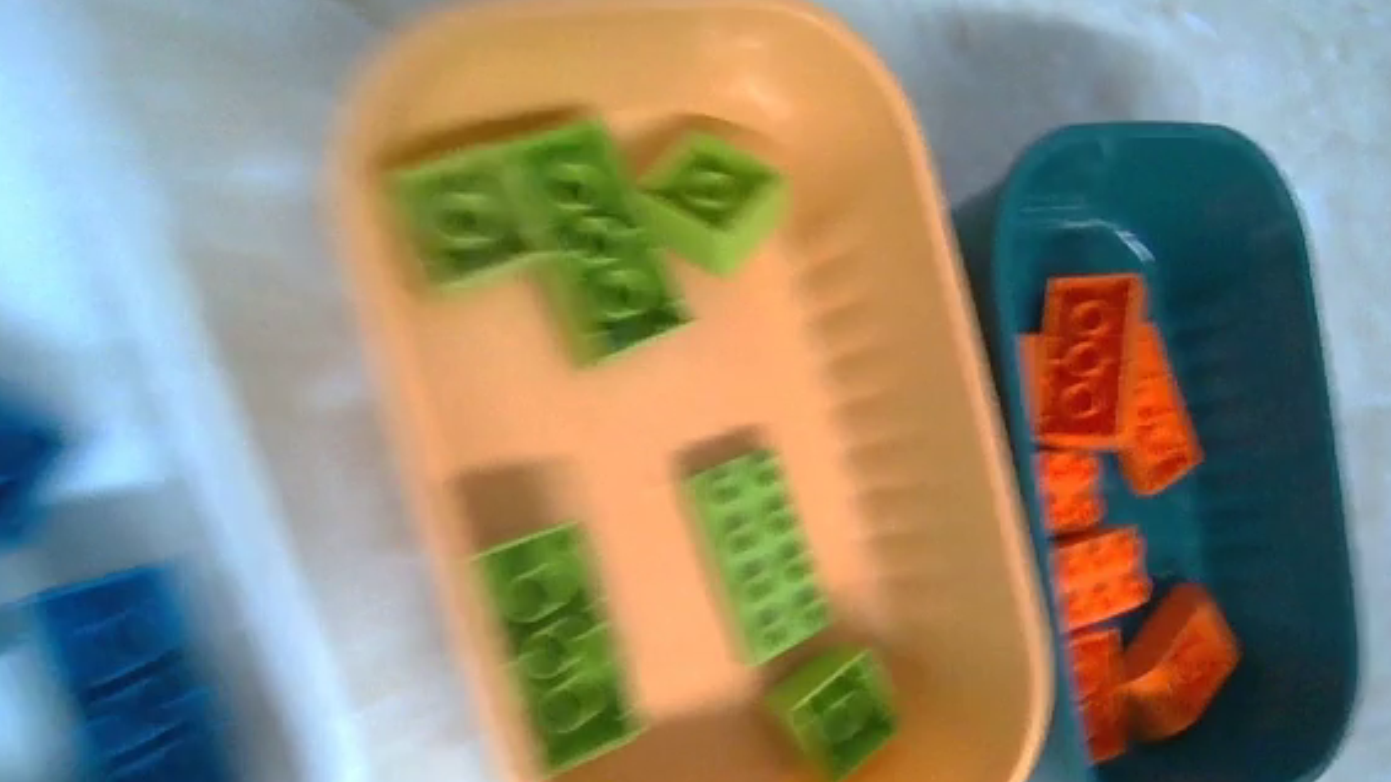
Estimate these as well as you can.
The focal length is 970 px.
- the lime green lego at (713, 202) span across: 3.8 centimeters
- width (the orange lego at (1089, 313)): 3.1 centimeters
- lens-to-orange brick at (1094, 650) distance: 36.4 centimeters
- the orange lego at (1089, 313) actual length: 6.7 centimeters
